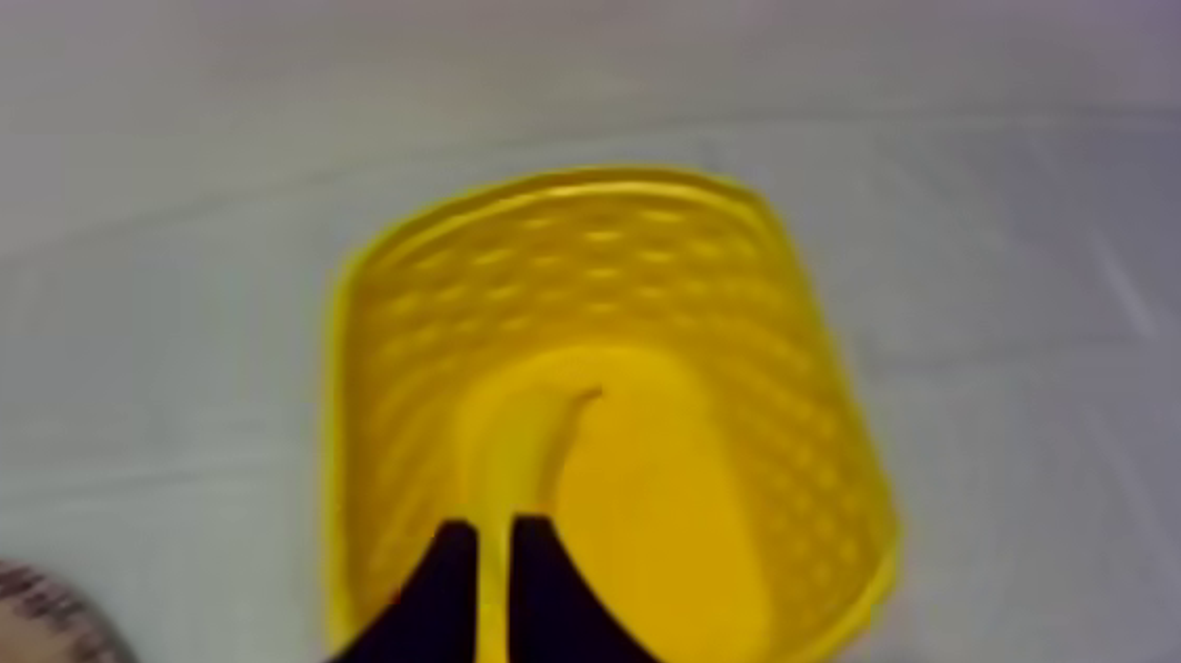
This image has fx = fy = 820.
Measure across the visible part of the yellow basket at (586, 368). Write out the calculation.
True span ~ 17.5 cm
Edges: (329, 480), (855, 410)
Span in the image = sqrt((855 - 329)**2 + (480 - 410)**2) = 531 px
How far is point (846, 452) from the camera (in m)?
0.261
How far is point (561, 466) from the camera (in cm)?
36.5
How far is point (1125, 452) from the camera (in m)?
0.333
